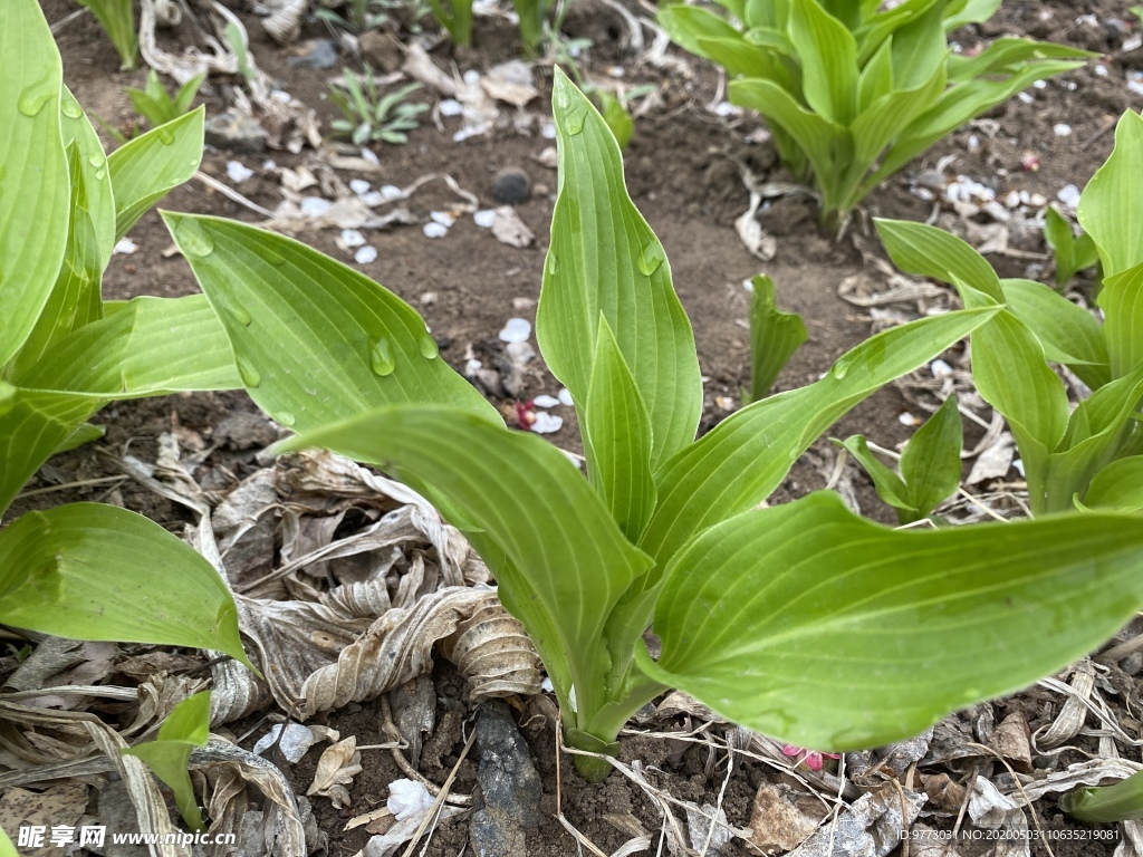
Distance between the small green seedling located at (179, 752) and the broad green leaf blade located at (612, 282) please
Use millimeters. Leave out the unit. 199
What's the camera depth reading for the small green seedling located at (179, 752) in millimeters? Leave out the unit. 318
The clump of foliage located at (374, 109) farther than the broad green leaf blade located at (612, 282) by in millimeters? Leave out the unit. 412
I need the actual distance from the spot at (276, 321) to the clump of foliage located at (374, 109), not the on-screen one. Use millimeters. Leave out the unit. 508
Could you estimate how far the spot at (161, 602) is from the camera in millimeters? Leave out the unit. 366
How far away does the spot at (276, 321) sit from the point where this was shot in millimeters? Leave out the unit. 318
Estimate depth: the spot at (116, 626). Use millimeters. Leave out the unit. 355
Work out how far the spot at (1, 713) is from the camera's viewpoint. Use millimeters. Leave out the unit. 371
